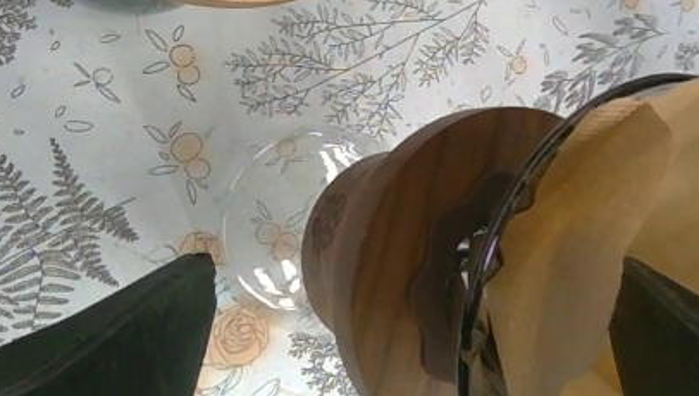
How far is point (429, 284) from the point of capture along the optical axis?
7.38 inches

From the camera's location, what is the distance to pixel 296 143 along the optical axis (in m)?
0.326

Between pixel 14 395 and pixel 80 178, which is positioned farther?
pixel 80 178

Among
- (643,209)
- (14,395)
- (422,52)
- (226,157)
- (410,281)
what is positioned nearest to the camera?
(14,395)

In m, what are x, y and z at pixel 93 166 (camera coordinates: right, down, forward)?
(-0.097, -0.012, 0.293)

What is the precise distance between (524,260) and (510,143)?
0.064 metres

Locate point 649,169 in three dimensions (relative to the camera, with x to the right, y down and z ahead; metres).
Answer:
(0.049, -0.005, 0.117)

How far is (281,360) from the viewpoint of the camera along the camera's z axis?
332mm

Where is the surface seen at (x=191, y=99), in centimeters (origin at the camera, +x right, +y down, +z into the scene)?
(-6.3, -4.0, 30.6)

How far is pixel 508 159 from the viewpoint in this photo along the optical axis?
190mm

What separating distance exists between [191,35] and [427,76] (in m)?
0.112

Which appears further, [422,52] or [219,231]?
[422,52]

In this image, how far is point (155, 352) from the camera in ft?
0.397

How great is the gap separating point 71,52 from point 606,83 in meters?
0.272

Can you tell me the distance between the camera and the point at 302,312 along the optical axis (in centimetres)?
33.4

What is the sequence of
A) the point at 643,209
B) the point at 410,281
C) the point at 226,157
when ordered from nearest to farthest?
the point at 643,209 < the point at 410,281 < the point at 226,157

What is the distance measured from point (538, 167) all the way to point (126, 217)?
205 mm

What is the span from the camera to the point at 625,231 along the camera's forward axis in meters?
0.116

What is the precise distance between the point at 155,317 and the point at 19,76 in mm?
193

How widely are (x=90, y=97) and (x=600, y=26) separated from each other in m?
0.264

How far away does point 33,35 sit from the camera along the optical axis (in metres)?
0.280

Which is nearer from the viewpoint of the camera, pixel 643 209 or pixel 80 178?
pixel 643 209

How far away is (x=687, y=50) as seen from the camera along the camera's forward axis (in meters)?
0.425
